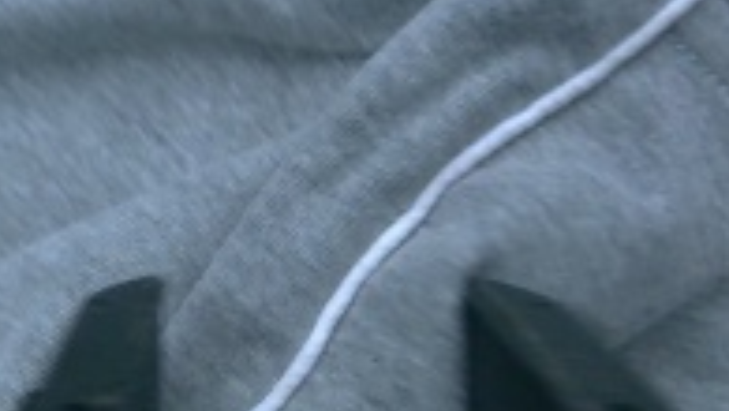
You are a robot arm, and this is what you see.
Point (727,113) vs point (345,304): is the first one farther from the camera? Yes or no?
yes
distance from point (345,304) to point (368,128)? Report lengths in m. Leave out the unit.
0.029
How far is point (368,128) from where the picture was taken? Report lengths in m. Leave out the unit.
0.119
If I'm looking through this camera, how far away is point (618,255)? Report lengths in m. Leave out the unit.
0.107
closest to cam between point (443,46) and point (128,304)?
point (128,304)
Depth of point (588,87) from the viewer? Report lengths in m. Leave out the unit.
0.122
